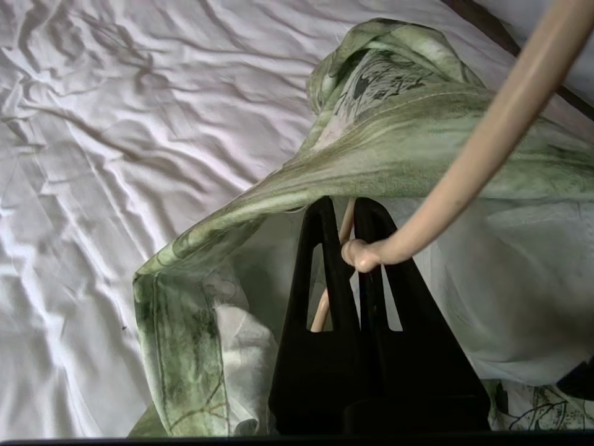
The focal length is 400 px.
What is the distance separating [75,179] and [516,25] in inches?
43.91

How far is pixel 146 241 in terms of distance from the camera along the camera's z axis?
1.340 feet

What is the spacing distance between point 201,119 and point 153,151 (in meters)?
0.069

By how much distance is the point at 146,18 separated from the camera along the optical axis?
0.592 m

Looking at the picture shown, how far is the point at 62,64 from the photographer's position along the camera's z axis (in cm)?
54.1

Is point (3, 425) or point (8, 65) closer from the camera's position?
point (3, 425)

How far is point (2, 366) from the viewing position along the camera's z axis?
13.68 inches

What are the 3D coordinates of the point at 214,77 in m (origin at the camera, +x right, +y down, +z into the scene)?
(-0.108, -0.189, 0.527)

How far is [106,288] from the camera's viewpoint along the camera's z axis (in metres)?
0.388

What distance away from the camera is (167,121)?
490 mm

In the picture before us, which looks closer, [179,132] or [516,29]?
[179,132]

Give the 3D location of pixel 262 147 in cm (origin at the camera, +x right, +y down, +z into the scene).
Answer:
(-4.0, -8.8, 47.0)

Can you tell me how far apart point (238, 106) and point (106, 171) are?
0.171 m

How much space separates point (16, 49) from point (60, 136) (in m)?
0.189

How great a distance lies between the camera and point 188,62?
0.542 m

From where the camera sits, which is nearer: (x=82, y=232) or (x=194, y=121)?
(x=82, y=232)

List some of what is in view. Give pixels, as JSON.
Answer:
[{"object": "thin cream-white wire hanger", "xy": [489, 135]}]

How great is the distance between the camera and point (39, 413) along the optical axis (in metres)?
0.329
